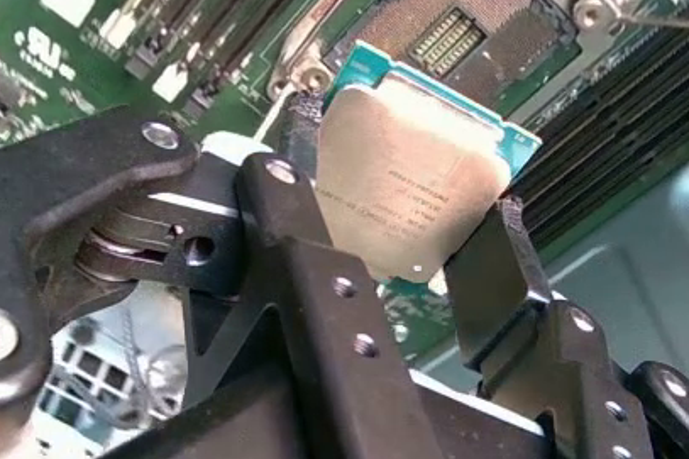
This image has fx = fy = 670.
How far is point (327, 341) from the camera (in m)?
0.075
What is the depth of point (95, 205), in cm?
8.7
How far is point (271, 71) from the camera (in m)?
0.213
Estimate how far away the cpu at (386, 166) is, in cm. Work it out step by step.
Physical size ≈ 4.1 cm
Edge pixels: (318, 128), (481, 219)
Apparent size = sqrt((481 - 318)^2 + (219 - 128)^2) = 187 px
Depth = focal length * physical size / apparent size = 670 * 4.1 / 187 = 14.7 cm
